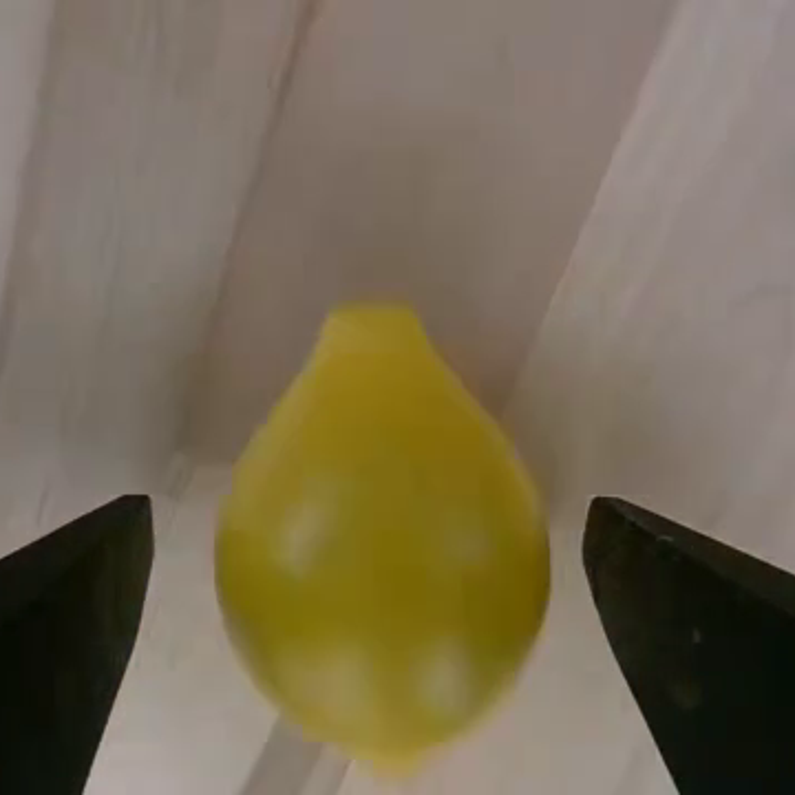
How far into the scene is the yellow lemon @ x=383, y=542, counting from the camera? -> 3.2 inches.
